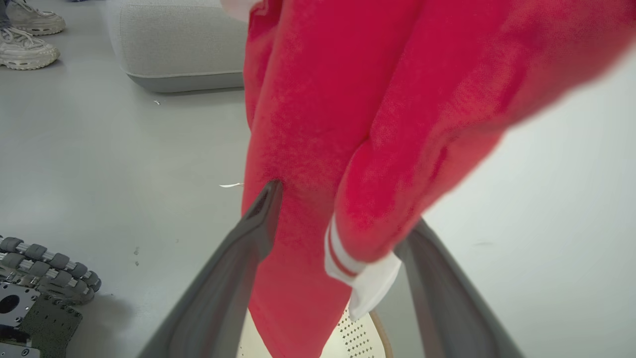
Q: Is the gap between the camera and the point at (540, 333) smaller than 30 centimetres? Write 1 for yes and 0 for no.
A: 0
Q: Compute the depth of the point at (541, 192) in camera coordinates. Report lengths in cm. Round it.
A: 42
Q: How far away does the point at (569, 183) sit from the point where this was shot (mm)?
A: 380
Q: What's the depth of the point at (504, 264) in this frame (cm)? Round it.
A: 48
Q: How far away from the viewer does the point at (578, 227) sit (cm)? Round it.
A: 38
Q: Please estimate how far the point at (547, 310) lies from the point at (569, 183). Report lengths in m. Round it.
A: 0.24
